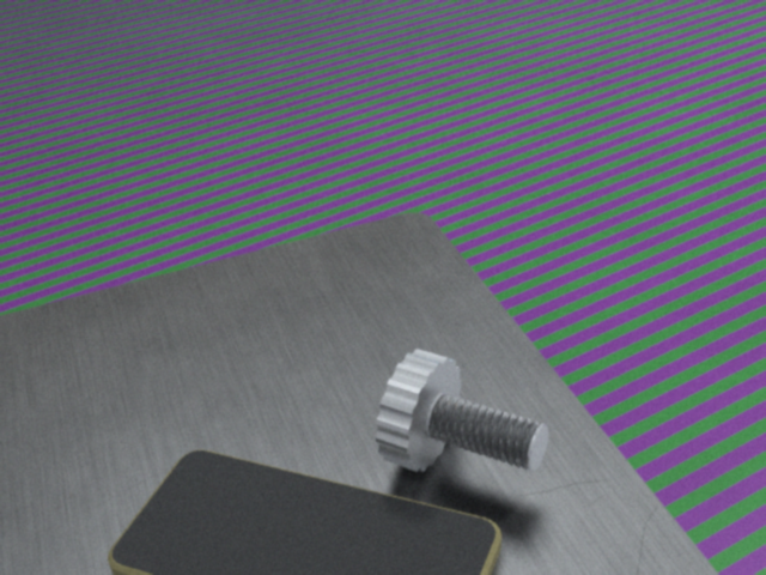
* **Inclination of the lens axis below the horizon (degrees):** 35
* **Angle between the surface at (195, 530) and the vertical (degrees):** 90
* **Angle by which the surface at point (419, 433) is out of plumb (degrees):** 1
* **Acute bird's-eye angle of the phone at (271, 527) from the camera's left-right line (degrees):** 22
